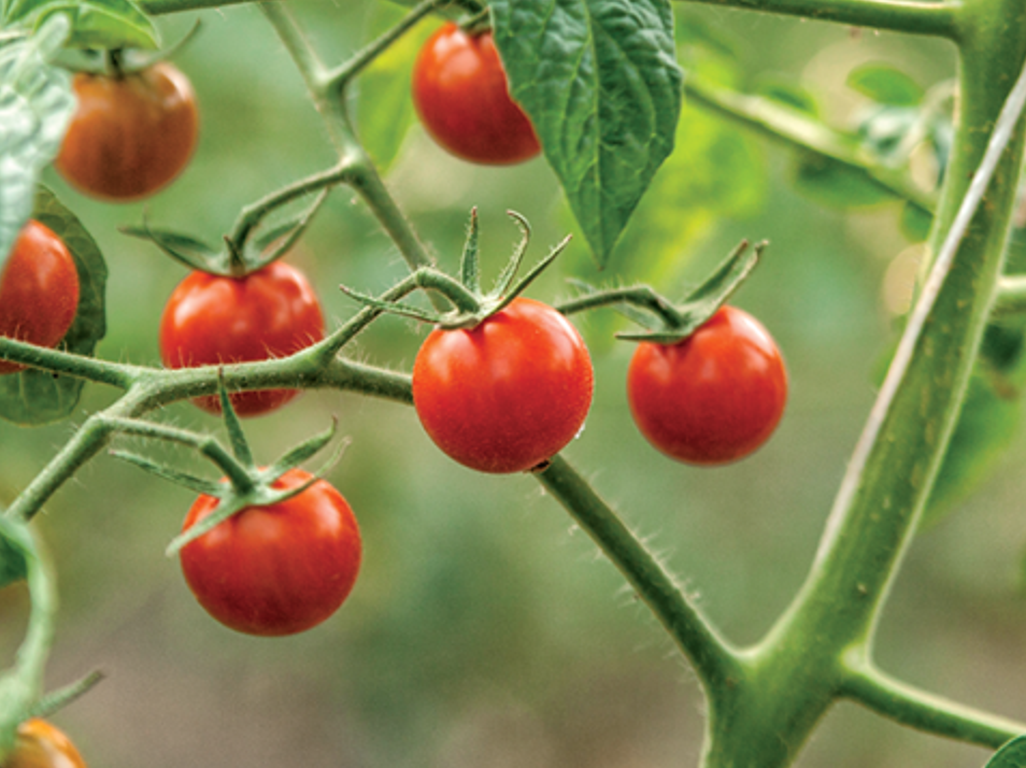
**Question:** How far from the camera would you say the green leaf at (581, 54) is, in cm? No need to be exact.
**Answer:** The camera is 26 cm from the green leaf at (581, 54).

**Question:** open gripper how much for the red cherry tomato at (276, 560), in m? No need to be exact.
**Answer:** Best guess: 0.03 m.

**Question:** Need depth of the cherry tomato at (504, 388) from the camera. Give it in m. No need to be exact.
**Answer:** I'd say 0.28 m.

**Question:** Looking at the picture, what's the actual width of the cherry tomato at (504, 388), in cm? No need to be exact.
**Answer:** I'd put it at 3 cm.

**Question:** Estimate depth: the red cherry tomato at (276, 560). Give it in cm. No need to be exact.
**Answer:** Looks like 29 cm.

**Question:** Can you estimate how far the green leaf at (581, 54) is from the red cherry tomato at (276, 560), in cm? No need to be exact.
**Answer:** Roughly 9 cm in a straight line.

